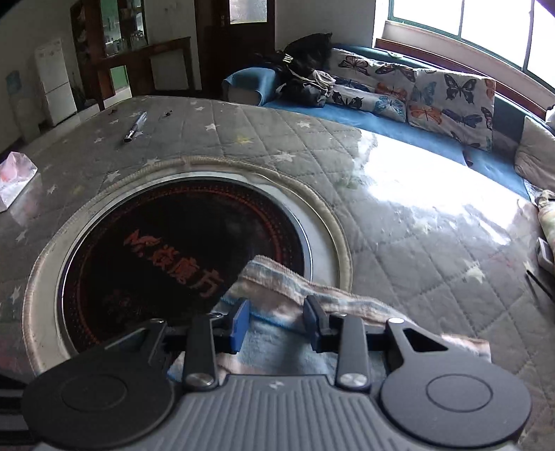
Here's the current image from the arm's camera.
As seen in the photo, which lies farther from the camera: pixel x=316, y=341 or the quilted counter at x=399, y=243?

That would be the quilted counter at x=399, y=243.

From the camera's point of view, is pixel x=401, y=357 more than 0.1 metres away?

No.

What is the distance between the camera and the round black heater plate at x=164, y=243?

0.221 metres, roughly.

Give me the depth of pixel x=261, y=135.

Close to 0.364 metres.

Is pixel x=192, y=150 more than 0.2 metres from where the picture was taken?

Yes.

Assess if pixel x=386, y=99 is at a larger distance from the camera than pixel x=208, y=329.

Yes.

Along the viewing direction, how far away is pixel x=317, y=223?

0.237 metres from the camera.

